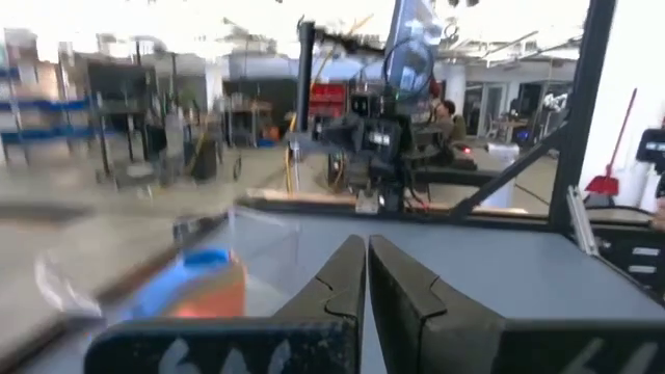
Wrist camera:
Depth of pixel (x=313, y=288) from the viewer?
About 0.07 m.
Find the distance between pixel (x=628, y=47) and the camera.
About 3.31 m.
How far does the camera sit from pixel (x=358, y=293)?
About 0.07 m.
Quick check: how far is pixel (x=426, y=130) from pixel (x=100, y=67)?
About 4.24 m.
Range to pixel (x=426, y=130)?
About 0.80 m.
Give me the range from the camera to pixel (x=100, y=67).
About 3.70 m.
